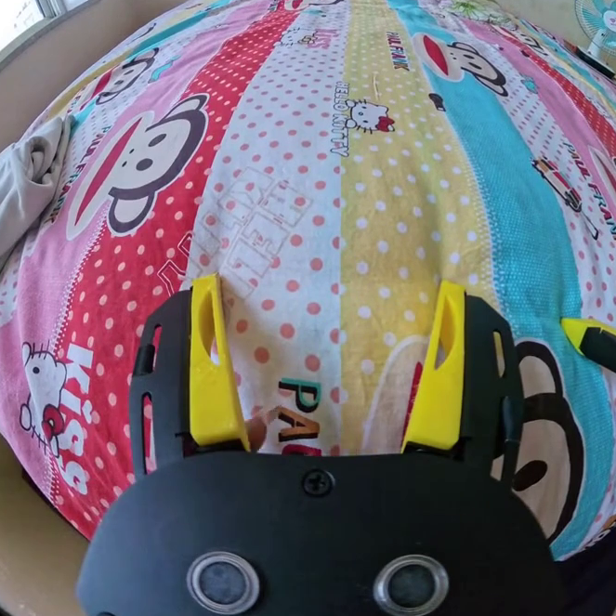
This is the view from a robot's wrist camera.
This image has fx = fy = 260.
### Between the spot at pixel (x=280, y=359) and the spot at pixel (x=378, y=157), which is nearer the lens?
spot at pixel (x=280, y=359)

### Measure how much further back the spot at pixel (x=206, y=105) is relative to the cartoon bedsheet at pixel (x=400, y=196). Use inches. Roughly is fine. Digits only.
2

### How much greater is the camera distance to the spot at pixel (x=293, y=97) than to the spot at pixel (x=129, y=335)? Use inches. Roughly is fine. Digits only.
2

